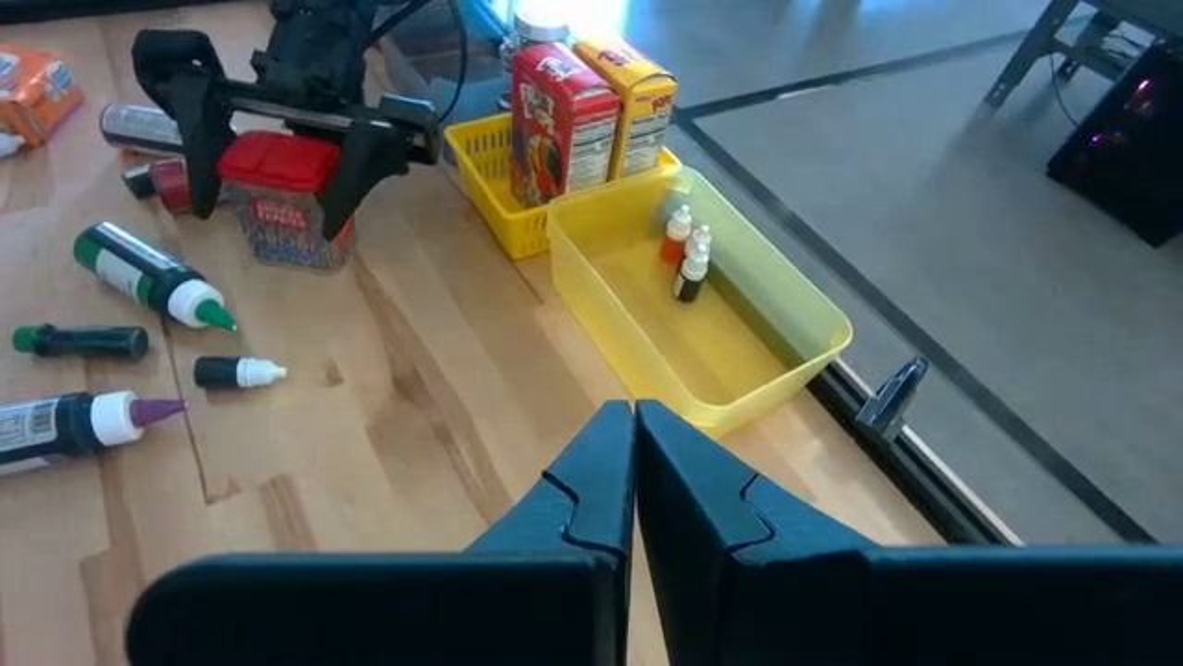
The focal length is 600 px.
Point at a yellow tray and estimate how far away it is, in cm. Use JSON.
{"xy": [777, 389], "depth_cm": 34.2}
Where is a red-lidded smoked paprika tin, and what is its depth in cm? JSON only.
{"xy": [283, 221], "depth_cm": 38.7}
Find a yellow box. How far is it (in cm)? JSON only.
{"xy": [644, 115], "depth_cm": 40.9}
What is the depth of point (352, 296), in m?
0.413
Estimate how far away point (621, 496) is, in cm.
7.0
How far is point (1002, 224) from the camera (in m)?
1.983
